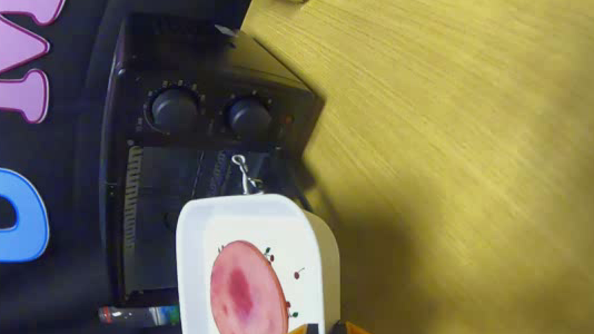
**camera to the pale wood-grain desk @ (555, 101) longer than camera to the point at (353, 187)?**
No.

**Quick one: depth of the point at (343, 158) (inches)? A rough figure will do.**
13

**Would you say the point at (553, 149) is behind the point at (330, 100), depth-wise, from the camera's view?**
No.

